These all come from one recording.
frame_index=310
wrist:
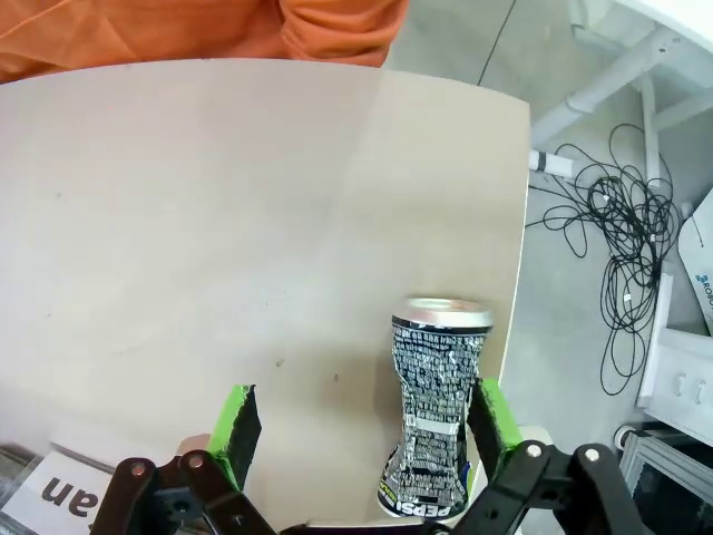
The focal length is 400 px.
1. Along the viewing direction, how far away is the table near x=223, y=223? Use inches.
8.8 inches
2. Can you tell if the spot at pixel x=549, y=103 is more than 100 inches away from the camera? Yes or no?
No
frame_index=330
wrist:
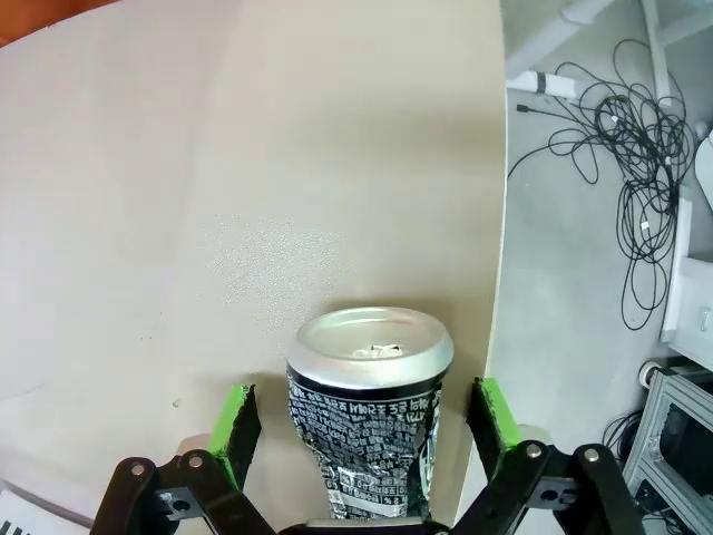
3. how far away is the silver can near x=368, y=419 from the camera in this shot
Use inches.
4.0 inches
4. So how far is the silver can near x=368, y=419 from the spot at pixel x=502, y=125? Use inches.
4.5 inches
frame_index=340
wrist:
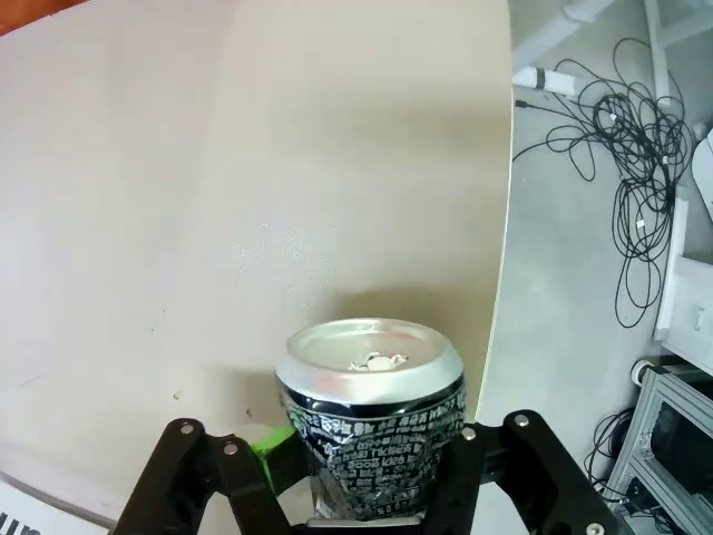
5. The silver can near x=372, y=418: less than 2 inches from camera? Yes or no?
No
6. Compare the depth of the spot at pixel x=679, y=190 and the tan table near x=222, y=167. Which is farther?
The spot at pixel x=679, y=190
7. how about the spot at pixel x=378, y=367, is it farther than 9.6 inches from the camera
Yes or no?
No
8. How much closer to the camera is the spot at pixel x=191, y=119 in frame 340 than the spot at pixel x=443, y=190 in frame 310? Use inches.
3.3 inches
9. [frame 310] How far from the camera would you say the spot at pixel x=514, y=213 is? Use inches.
8.8 inches
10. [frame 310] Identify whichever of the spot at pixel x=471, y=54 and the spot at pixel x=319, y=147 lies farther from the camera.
The spot at pixel x=471, y=54
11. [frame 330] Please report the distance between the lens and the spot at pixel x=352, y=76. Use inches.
5.3 inches
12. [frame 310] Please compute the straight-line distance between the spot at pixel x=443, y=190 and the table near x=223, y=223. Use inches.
5.1 inches
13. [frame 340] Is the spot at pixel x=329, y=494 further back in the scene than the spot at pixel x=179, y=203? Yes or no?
No
